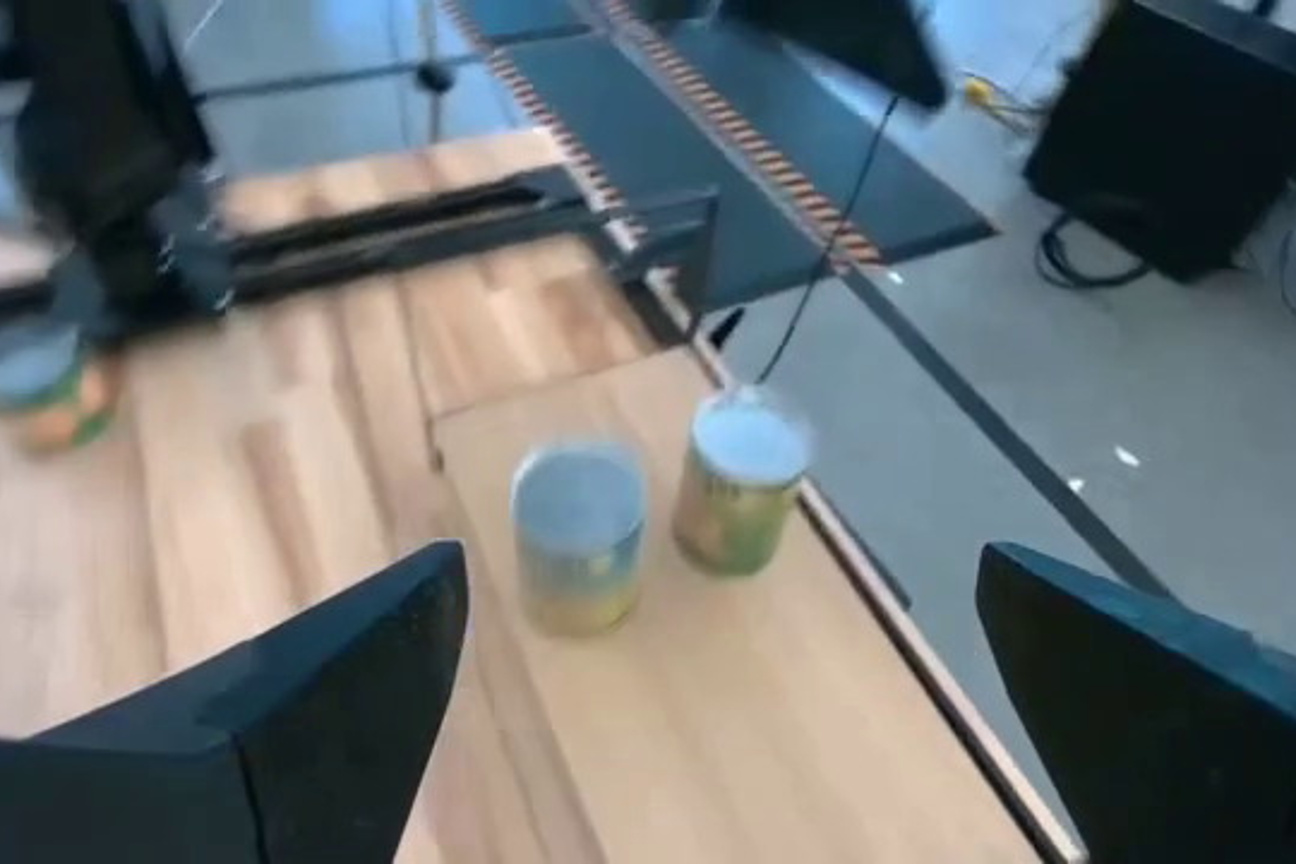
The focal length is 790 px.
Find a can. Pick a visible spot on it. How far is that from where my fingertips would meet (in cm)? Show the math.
Where the fingertips would meet: pixel (739, 570), depth ≈ 10.9 cm
Can: pixel (750, 435), depth ≈ 42.5 cm
Ahead = object depth - fingertip depth = 42.5 - 10.9 = 31.6 cm
Right of the fingertips ≈ 3.6 cm
Down from the fingertips ≈ -1.9 cm
Total distance = √(ahead² + right² + down²) = √(31.6² + 3.6² + (-1.9)²) = 31.9 cm
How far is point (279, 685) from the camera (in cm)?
6.5
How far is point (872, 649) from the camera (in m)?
0.455
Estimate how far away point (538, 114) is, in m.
2.457
